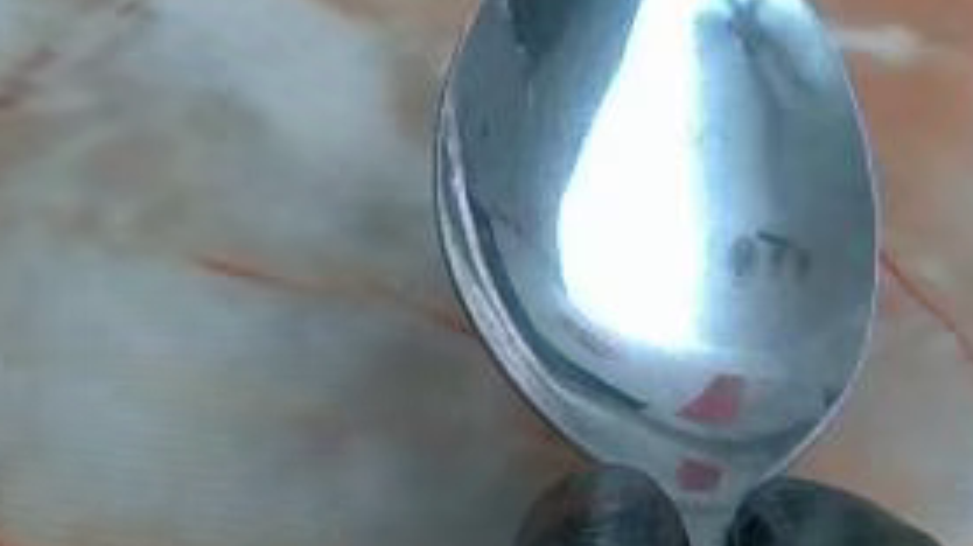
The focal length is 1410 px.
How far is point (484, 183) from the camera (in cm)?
13.4
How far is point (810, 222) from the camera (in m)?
0.13
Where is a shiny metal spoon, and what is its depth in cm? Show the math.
Pixel: (659, 187)
Edges: (508, 377), (820, 22)
Size in pixels = √((820 − 508)² + (377 − 22)²) = 473 px
Actual size ≈ 4.7 cm
Depth = focal length × actual size ÷ size in pixels = 1410 × 4.7 ÷ 473 = 14.0 cm
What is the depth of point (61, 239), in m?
0.14
